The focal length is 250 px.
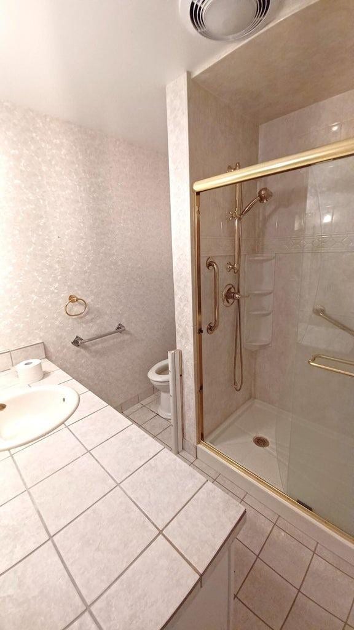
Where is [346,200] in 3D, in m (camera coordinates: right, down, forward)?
(1.01, -0.68, 1.46)

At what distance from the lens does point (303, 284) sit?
5.60 feet

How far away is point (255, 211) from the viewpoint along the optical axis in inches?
74.2

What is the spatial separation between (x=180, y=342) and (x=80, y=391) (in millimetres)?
660

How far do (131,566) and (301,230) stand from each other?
189cm

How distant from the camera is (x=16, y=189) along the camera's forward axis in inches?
53.6

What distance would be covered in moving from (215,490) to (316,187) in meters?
1.76

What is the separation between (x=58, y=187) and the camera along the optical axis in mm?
1523

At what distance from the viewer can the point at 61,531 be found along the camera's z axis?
1.87 ft

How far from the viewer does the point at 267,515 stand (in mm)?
1329

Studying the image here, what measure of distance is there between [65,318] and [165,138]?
4.93 ft

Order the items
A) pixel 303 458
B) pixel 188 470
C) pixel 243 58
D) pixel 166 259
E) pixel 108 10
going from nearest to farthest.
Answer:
pixel 188 470 < pixel 108 10 < pixel 243 58 < pixel 303 458 < pixel 166 259

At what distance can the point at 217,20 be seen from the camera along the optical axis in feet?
2.96

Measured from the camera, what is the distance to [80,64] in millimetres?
1096

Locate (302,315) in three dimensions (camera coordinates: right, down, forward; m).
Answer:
(0.88, 0.00, 1.71)

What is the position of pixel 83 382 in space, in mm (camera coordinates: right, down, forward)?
(-694, 506, 1832)

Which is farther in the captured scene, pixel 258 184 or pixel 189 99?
pixel 258 184

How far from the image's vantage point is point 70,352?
1.71 metres

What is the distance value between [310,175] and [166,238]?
3.86 feet

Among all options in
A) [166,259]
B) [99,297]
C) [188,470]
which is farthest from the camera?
[166,259]

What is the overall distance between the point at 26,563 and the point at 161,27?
5.52ft

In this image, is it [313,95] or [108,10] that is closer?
[108,10]
